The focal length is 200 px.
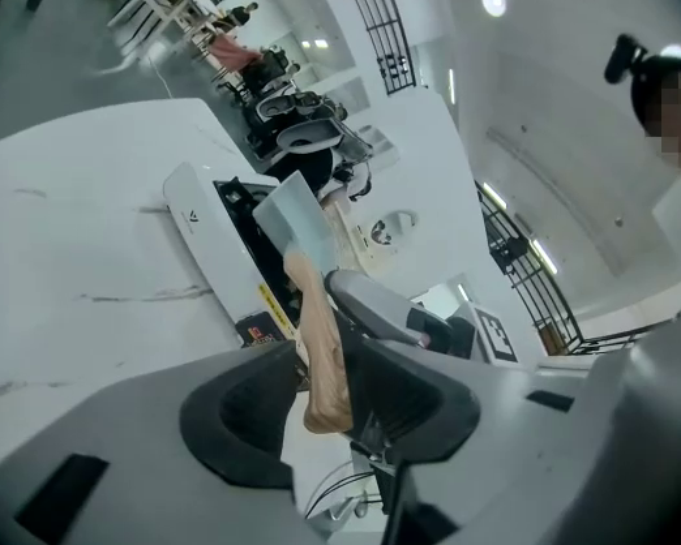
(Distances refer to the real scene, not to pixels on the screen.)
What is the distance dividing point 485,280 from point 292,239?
4.210 meters

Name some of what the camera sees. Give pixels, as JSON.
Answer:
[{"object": "wooden handle", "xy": [325, 361]}]

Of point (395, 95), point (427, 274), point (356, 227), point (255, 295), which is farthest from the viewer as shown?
point (395, 95)

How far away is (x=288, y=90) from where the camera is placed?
2280mm

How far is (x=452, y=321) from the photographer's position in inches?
5.49

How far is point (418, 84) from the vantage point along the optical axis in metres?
3.106

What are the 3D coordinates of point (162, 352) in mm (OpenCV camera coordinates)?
(-170, 84, 145)

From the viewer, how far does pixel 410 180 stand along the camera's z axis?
2.368 m

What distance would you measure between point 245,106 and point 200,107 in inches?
130.43

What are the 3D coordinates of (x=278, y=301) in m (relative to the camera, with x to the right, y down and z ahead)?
(-0.076, 0.037, 0.236)

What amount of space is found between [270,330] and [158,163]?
28.4cm

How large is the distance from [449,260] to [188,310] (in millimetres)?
2297

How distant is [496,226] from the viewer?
3.356 metres

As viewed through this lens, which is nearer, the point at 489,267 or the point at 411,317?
the point at 411,317

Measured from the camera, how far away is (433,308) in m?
3.752

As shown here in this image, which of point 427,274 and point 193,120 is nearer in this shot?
point 193,120

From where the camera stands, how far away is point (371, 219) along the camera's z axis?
240.9cm

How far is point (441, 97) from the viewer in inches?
104.91
